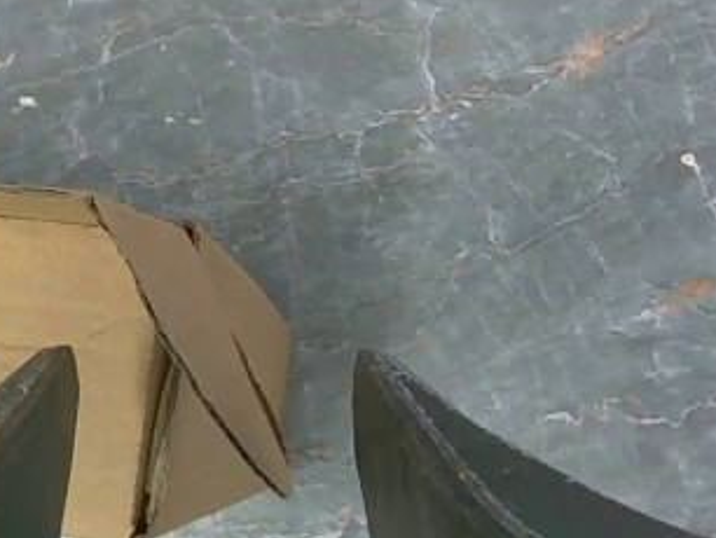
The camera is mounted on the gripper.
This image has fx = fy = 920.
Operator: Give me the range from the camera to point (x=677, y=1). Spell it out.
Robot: Fifteen inches.
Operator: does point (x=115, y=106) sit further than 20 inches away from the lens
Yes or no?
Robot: No.
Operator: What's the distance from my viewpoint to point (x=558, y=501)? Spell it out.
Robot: Four inches.
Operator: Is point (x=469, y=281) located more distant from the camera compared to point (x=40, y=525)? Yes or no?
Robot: Yes.
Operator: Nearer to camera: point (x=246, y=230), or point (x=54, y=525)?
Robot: Point (x=54, y=525).
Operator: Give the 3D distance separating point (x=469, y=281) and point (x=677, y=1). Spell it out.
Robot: Five inches.
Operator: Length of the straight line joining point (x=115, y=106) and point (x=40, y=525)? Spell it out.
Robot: Eleven inches.
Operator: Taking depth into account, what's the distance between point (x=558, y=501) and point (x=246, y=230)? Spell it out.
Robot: Eleven inches.
